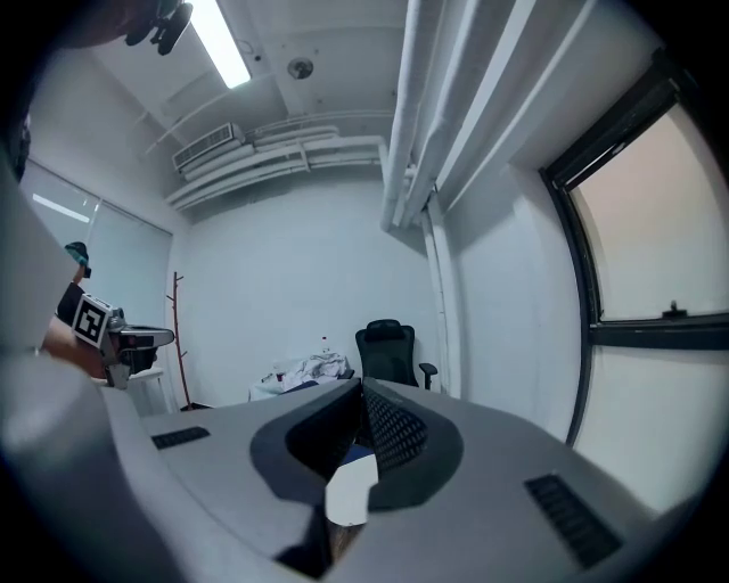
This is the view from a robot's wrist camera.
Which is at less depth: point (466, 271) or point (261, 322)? point (466, 271)
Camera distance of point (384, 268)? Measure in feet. roughly 5.4 ft
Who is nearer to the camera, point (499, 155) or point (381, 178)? point (499, 155)
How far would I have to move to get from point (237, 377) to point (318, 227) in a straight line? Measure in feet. roughly 6.0 ft
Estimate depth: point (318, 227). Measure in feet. roughly 5.6 ft
